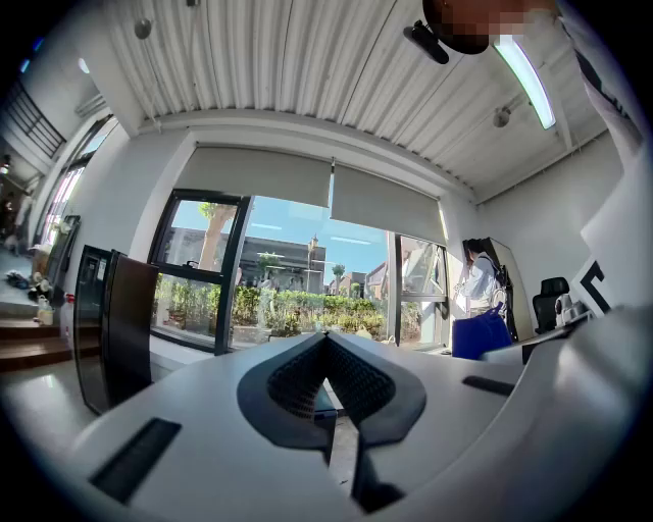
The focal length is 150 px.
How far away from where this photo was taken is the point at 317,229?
1644 mm

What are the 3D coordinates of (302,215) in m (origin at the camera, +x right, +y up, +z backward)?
(-0.252, 0.474, -1.637)

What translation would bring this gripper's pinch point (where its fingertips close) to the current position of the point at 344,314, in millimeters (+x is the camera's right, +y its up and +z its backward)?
(183, -517, -1410)

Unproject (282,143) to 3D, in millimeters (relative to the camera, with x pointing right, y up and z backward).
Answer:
(-487, 1299, -1458)

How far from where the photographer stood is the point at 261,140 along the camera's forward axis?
55.25 inches

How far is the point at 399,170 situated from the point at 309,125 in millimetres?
1203

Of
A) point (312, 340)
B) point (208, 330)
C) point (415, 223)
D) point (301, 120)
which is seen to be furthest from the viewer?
point (415, 223)

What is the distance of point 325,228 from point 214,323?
146.7cm

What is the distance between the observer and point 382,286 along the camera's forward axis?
66.54 inches

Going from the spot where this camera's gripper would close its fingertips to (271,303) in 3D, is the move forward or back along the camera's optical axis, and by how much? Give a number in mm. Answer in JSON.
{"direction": "forward", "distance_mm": 1262}

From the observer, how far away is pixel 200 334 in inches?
44.20

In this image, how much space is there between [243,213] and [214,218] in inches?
12.81

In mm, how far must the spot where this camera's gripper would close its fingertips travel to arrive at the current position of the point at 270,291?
1409

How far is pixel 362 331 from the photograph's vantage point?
5.007ft

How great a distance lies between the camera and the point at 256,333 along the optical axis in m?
1.278

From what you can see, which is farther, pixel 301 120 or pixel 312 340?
pixel 301 120

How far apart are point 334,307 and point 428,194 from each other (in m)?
2.096

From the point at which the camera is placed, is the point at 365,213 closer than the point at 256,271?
No

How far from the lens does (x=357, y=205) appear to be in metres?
1.617

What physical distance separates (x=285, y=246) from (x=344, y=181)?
97.8 cm

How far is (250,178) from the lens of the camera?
1.380 meters

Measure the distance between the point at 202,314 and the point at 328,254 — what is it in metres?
1.375

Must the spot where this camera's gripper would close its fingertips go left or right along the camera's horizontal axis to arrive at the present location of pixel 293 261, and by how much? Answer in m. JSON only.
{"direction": "left", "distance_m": 0.328}

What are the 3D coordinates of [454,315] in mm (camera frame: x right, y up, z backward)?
(1692, -747, -1616)

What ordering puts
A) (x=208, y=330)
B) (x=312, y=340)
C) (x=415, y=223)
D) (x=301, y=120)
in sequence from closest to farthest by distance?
(x=312, y=340)
(x=208, y=330)
(x=301, y=120)
(x=415, y=223)

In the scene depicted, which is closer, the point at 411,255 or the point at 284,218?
the point at 284,218

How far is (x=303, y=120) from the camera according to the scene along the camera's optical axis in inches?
53.55
